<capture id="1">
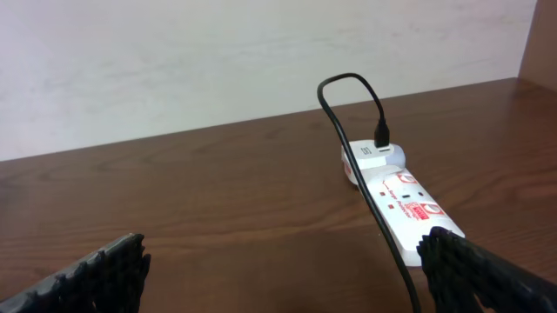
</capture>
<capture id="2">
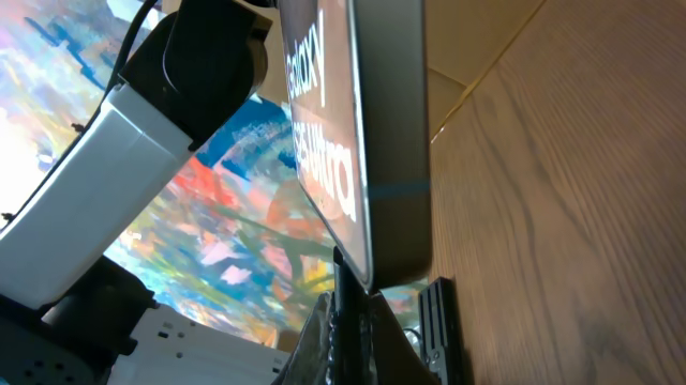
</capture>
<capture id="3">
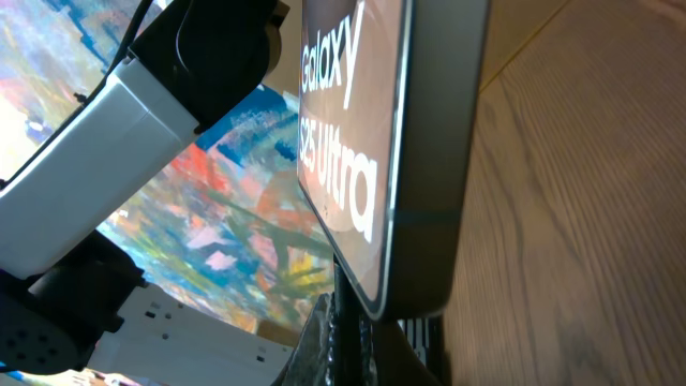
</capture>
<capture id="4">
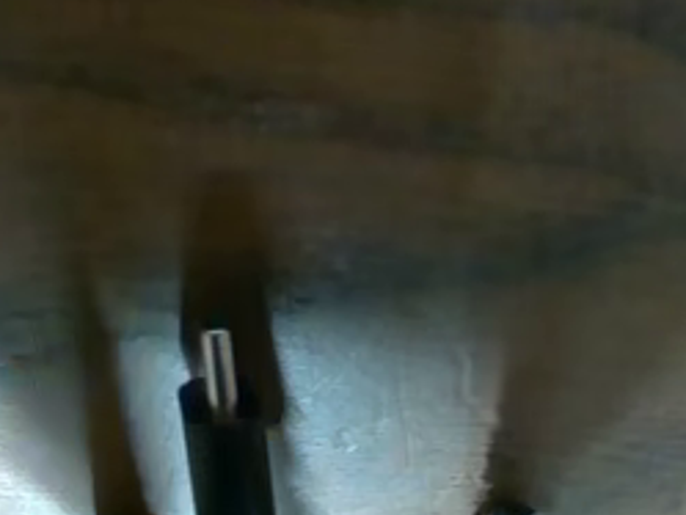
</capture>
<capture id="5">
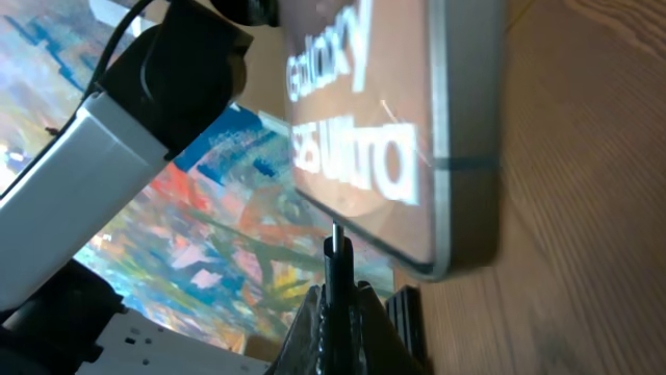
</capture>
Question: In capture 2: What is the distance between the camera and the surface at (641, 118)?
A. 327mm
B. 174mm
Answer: A. 327mm

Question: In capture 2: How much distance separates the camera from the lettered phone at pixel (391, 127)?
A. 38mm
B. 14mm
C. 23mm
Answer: A. 38mm

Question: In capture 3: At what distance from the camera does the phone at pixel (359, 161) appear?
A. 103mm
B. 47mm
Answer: B. 47mm

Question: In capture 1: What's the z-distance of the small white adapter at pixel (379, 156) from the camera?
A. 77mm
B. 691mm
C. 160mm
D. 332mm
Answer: D. 332mm

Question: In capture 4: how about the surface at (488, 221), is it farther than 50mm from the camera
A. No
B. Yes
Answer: B. Yes

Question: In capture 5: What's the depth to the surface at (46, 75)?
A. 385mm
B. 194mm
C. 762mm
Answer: C. 762mm

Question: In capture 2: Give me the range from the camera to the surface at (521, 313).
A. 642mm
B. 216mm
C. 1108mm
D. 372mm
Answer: D. 372mm

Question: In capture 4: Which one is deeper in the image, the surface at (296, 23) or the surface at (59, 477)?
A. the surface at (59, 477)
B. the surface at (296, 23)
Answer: A. the surface at (59, 477)

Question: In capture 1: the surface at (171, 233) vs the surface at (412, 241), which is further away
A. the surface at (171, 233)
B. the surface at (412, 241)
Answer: A. the surface at (171, 233)

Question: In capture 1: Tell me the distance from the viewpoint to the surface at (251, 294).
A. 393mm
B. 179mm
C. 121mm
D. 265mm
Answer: D. 265mm

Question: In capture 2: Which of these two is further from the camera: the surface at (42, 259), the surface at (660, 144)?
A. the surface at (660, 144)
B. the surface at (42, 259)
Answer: A. the surface at (660, 144)

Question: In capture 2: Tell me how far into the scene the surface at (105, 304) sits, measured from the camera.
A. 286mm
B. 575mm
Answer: A. 286mm

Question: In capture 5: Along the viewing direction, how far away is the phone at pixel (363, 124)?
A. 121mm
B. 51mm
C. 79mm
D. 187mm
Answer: B. 51mm

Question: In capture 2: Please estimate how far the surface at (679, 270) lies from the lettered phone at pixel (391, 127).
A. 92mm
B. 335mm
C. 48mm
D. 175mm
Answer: B. 335mm

